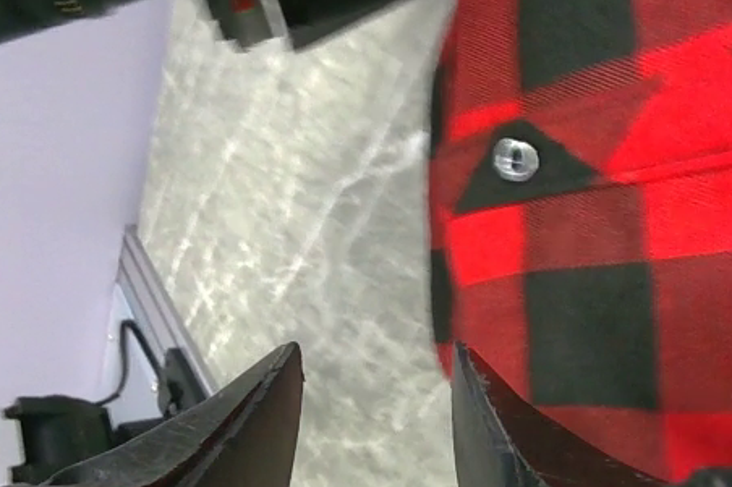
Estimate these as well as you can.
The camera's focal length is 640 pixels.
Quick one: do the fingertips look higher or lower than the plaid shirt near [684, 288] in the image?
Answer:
In the image, the fingertips appear lower than the plaid shirt near [684, 288].
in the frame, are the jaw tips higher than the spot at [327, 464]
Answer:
Yes.
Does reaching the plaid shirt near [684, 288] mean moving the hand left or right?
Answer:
My answer: right.
